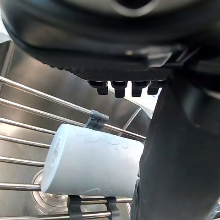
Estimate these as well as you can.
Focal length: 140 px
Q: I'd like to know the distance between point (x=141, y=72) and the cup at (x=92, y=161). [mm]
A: About 107 mm apart.
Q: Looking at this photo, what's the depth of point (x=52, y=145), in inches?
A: Depth: 6.6 in.
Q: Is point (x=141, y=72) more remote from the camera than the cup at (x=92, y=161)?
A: No
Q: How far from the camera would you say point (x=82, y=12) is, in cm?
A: About 4.0 cm.
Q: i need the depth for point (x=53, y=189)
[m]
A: Close to 0.131 m.
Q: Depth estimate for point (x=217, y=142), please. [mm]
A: Maybe 41 mm.
